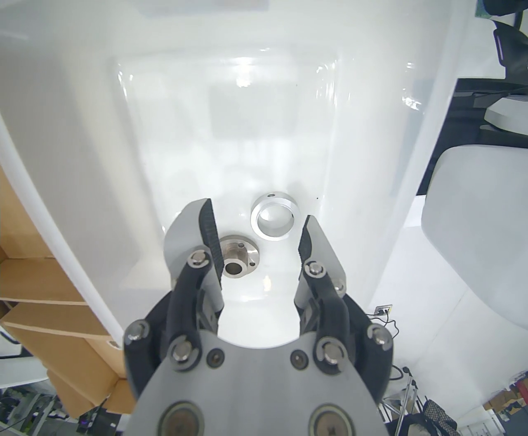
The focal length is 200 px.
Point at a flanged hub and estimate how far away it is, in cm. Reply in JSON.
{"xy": [237, 259], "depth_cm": 20.7}
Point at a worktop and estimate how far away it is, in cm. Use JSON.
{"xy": [264, 143], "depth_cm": 17.1}
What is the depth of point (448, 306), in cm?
163.7
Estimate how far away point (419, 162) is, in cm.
9.5
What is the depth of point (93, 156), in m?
0.170
